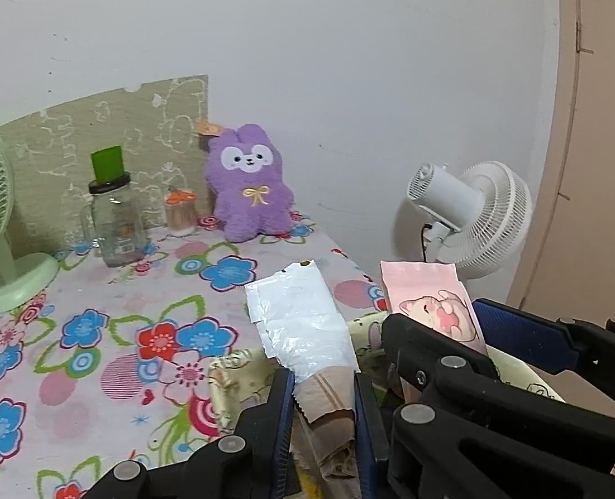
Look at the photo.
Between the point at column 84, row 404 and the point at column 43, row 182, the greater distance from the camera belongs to the point at column 43, row 182.
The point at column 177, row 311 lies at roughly 41.0 cm from the camera.
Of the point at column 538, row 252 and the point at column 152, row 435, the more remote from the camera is the point at column 538, row 252.
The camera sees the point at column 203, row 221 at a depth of 65.5 cm.
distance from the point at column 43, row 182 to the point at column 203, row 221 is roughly 35.0 cm
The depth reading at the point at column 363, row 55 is 66.0 cm.
